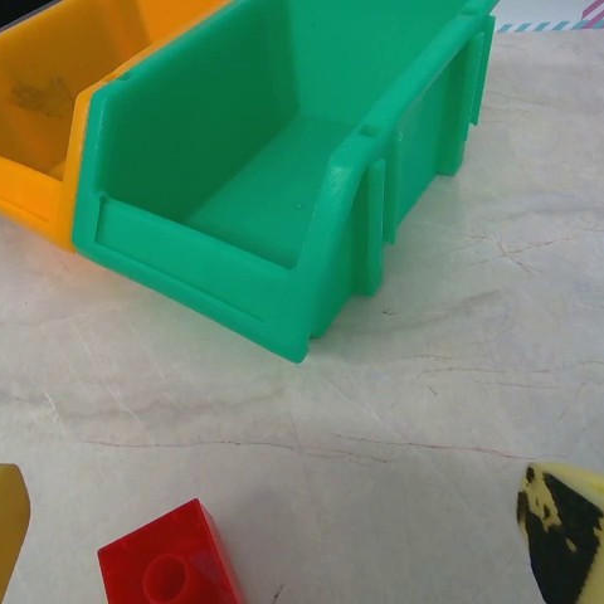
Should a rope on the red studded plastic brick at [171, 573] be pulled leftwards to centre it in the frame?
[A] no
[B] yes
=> [A] no
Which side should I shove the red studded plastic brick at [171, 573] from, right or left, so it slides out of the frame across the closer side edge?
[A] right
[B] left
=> [A] right
